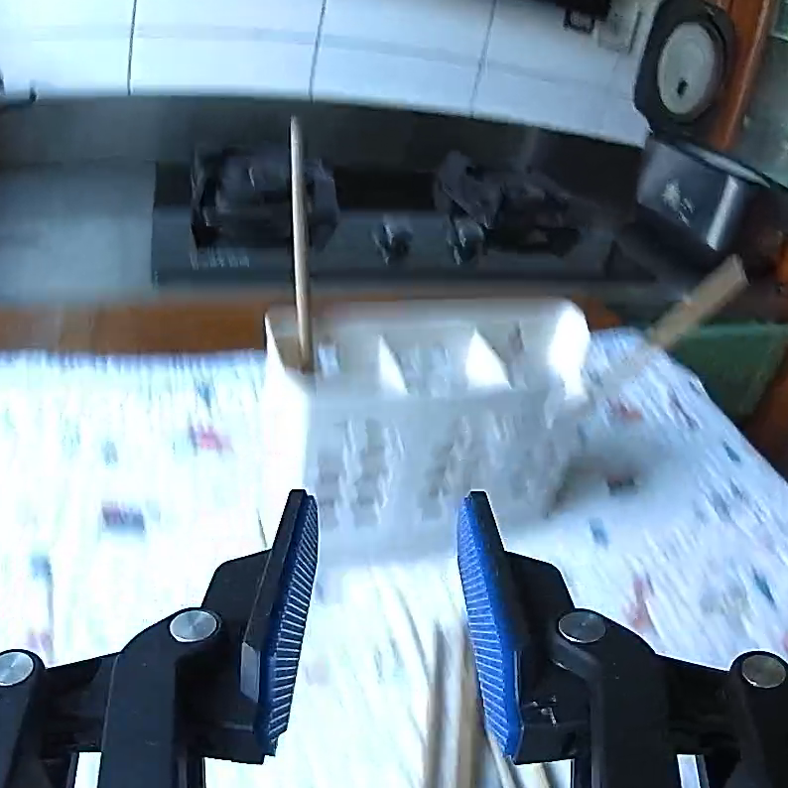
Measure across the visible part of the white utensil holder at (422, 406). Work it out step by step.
Actual span ≈ 14.8 cm
Edge pixels: (423, 303), (428, 549)
Span in pixels = √((428 − 423)² + (549 − 303)²) = 246 px
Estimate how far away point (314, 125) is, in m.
1.04
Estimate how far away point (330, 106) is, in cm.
103.6
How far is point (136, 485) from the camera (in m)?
0.38
